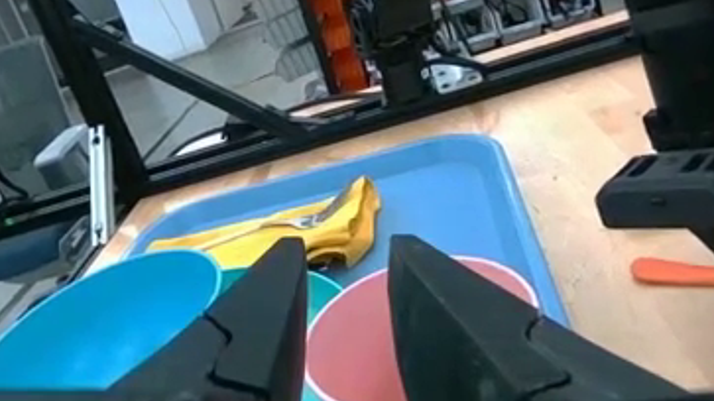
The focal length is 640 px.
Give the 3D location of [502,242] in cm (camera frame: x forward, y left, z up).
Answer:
(44.4, -9.6, -2.7)

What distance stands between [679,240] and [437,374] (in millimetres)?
356

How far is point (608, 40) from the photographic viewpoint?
2.304 feet

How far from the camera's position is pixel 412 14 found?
0.669 meters

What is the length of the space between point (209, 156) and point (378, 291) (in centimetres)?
59.3

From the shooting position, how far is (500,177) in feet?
1.606

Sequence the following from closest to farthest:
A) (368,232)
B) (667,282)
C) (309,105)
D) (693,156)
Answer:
1. (693,156)
2. (667,282)
3. (368,232)
4. (309,105)

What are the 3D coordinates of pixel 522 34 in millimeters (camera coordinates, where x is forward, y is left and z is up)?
(2220, -561, 575)

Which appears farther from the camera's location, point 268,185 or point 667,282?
point 268,185

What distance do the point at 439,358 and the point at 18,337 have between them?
352mm

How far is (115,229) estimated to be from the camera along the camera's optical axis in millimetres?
713

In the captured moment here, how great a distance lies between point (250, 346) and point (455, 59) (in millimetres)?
707

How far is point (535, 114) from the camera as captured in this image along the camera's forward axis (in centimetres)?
62.4

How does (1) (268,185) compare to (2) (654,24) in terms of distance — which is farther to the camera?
(1) (268,185)

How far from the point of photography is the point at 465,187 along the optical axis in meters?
0.533

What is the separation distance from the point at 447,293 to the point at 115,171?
739mm

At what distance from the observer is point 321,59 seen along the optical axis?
2740 mm

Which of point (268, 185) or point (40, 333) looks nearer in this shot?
point (40, 333)

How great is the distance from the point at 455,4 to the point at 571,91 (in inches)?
63.81

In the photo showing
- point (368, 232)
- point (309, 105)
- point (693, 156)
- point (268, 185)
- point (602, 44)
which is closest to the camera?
point (693, 156)

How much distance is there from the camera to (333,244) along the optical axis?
1.490ft

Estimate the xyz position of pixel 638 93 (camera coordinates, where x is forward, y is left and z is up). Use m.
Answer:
(0.596, -0.251, 0.098)

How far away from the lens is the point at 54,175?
6.090 ft
